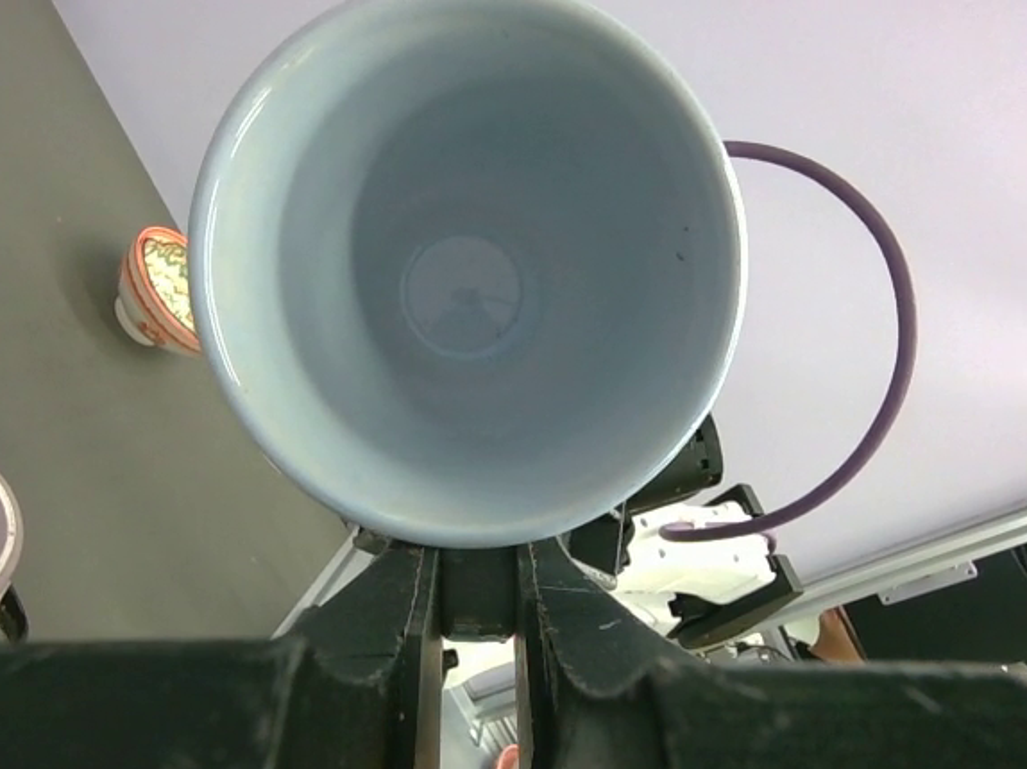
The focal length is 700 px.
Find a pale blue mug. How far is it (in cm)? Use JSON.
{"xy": [469, 231], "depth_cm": 15.6}
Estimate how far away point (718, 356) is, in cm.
11.5
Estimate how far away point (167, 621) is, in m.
0.494
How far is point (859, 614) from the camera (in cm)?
89.1
